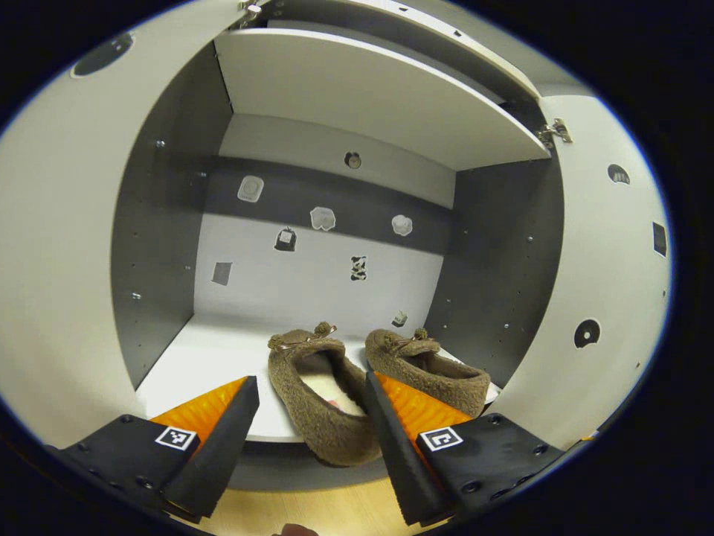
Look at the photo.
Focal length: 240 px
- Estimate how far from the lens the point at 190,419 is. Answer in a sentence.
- That's 70 mm.
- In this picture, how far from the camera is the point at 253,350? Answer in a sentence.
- It's 338 mm away.
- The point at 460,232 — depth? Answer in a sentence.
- It's 516 mm away.
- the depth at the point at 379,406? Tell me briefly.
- Maybe 110 mm.
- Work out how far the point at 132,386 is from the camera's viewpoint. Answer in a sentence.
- It's about 108 mm away.
